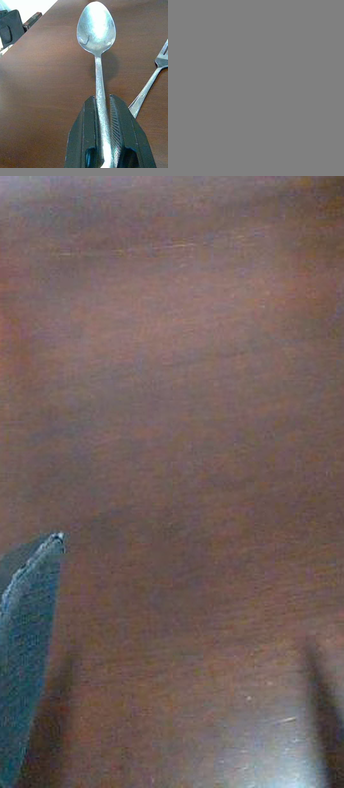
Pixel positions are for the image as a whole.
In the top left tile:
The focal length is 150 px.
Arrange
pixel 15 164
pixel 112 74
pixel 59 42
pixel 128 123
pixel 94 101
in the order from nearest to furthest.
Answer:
1. pixel 128 123
2. pixel 94 101
3. pixel 15 164
4. pixel 112 74
5. pixel 59 42

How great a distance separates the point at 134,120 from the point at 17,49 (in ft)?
0.969

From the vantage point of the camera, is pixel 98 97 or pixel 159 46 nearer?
pixel 98 97

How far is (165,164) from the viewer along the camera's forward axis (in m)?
0.102

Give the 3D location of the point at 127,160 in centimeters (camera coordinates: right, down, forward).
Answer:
(1.9, 3.4, 6.8)

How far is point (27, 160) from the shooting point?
13.6 cm

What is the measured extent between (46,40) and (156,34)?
7.84 inches

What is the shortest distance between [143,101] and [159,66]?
0.150ft

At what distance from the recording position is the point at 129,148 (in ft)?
0.214

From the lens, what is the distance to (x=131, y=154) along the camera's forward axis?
0.214 ft

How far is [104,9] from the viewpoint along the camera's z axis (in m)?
0.153

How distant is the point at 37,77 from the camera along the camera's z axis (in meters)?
0.218

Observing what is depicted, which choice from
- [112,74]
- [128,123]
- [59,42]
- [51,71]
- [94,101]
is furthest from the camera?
[59,42]

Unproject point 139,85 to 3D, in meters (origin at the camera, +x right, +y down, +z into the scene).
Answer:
(0.055, 0.002, 0.148)

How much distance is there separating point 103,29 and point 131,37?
8.0 centimetres

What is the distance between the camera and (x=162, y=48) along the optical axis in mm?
176

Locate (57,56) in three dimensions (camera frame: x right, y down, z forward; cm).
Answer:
(-4.3, -4.5, 24.1)

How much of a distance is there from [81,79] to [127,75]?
0.054 meters

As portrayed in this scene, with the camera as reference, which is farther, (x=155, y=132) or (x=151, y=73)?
(x=151, y=73)

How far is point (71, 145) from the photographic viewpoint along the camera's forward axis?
2.68 inches

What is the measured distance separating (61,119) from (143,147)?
100mm

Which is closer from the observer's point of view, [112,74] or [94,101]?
[94,101]

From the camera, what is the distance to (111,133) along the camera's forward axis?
0.085 meters
